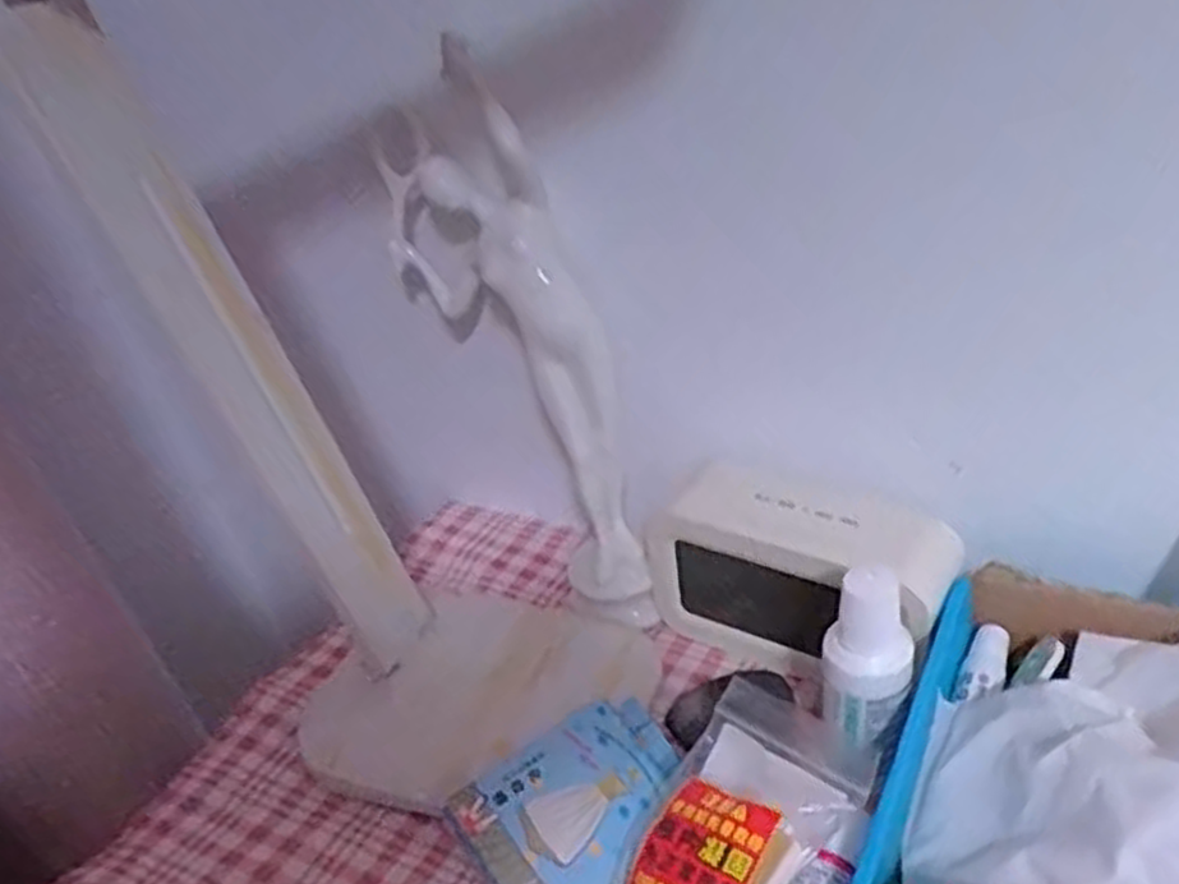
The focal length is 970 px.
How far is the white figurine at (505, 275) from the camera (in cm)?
42.9
